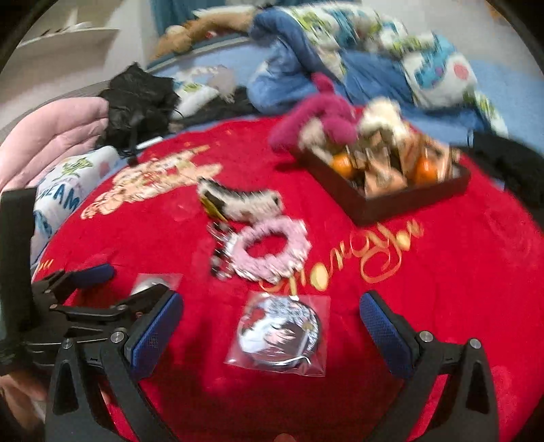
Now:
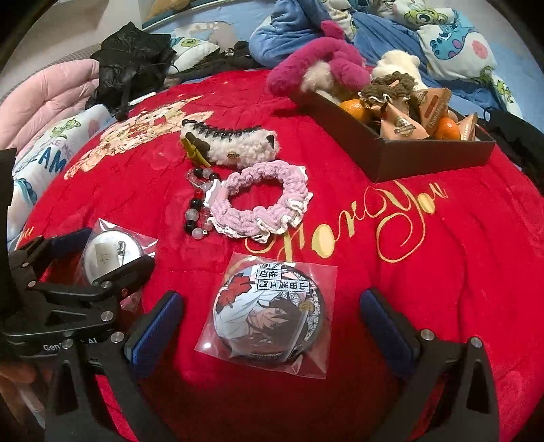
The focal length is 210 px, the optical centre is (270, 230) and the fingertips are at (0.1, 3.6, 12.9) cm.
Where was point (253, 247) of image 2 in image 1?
[267, 286]
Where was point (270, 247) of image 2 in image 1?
[279, 286]
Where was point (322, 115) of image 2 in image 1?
[317, 171]
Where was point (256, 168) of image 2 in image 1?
[266, 224]
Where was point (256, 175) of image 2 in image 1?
[266, 230]
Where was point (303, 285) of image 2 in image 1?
[305, 312]
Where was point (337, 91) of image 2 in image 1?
[330, 146]
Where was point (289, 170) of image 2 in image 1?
[292, 226]
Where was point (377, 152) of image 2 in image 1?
[360, 206]
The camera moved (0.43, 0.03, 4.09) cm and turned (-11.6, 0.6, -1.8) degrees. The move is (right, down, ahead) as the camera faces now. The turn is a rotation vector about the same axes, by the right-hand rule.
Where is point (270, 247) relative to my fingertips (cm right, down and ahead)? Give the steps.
In image 1: (279, 286)
Lens distortion: small
Without the rotation = (279, 286) rotated by (11.6, -0.6, 1.8) degrees = (275, 242)
Shift in x = 275 - 270 = 5 px, too small to triangulate
Depth by eye: about 12.6 cm
Right of the camera = (x - centre x) * depth / focal length = (270 - 270) * 12.6 / 210 = 0.0 cm
Down from the camera = (y - centre y) * depth / focal length = (247 - 230) * 12.6 / 210 = 1.0 cm
From the fingertips = (right, down, depth) - fingertips = (0.0, 1.0, 12.6) - (0.1, 3.6, 12.9) = (-0.1, -2.6, -0.3) cm
Between the fingers? no
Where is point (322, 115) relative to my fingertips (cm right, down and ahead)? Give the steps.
In image 1: (317, 171)
Lens distortion: too large to triangulate
Depth by eye: about 20.3 cm
Right of the camera: about 5.8 cm
Down from the camera: about -12.9 cm
From the fingertips = (right, down, depth) - fingertips = (5.8, -12.9, 20.3) - (0.1, 3.6, 12.9) = (5.7, -16.5, 7.4) cm
Between the fingers? no
